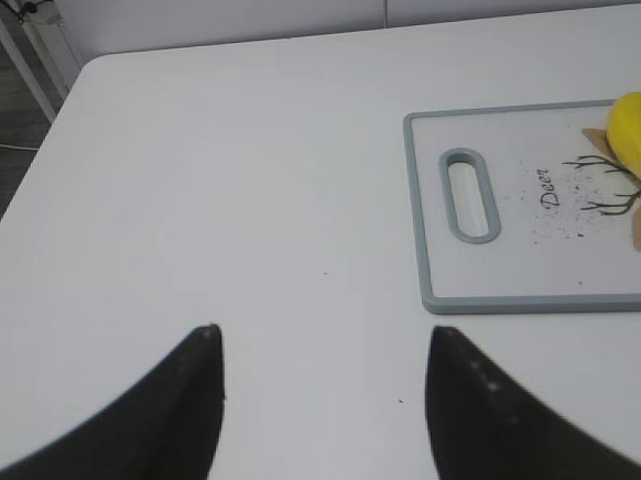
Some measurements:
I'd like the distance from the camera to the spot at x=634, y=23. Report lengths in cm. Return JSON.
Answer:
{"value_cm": 60.2}
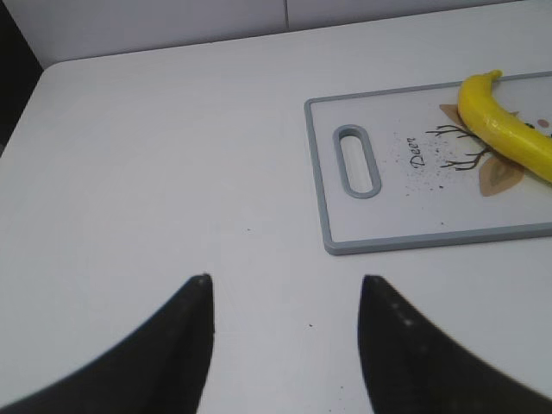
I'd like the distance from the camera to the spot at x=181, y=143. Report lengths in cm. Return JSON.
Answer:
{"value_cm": 51.8}
